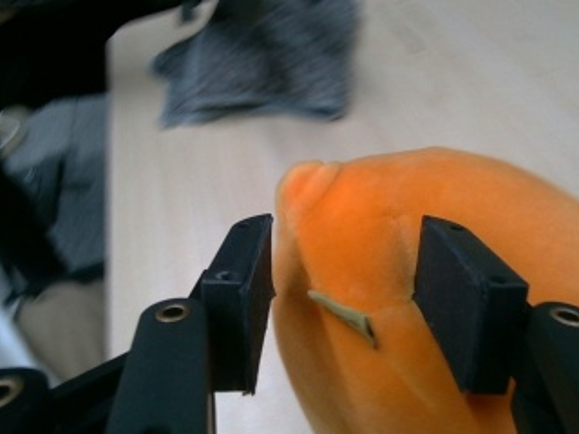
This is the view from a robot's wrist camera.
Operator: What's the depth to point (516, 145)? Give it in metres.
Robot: 0.246 metres
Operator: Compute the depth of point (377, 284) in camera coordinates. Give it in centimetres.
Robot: 13.0 centimetres
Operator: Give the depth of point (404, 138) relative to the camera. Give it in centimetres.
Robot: 26.7 centimetres
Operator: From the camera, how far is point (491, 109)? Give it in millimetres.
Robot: 268 millimetres
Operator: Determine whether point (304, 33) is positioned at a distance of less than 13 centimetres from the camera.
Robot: no
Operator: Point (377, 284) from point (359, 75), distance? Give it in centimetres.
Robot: 23.3 centimetres
